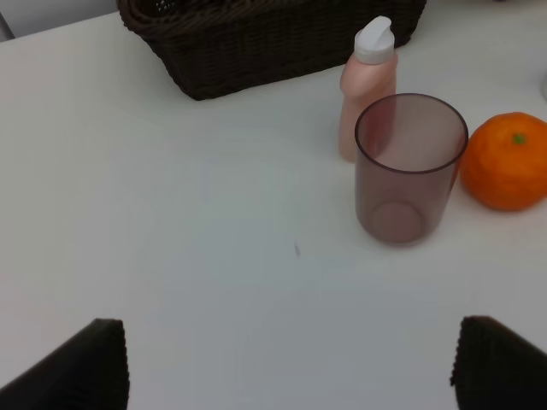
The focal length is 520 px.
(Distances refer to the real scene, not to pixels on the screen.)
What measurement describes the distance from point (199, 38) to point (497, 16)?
0.321 metres

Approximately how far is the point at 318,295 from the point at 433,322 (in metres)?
0.082

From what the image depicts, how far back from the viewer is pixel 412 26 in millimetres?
515

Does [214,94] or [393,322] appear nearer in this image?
[393,322]

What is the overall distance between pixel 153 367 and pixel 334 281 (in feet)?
0.464

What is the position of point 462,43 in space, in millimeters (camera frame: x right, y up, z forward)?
(192, 161, 531)

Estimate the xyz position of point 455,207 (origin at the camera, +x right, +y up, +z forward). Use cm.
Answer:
(14.6, -0.4, 41.8)

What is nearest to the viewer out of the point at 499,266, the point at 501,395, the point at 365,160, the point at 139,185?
the point at 501,395

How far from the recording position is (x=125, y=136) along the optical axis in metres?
0.483

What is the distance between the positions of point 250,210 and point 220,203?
0.027 meters

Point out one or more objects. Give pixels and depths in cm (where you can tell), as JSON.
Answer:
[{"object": "round orange", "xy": [505, 160], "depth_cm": 38.3}, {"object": "pink white-capped bottle", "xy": [367, 81], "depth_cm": 38.7}, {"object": "translucent pinkish-brown cup", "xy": [411, 166]}]

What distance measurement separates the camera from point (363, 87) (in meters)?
0.389

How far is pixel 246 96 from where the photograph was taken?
50.4 centimetres

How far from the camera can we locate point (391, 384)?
0.341 meters

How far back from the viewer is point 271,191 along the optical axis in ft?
1.436

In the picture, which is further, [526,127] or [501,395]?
[526,127]

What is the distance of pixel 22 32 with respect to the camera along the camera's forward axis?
24.22 inches

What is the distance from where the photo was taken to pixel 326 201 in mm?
429
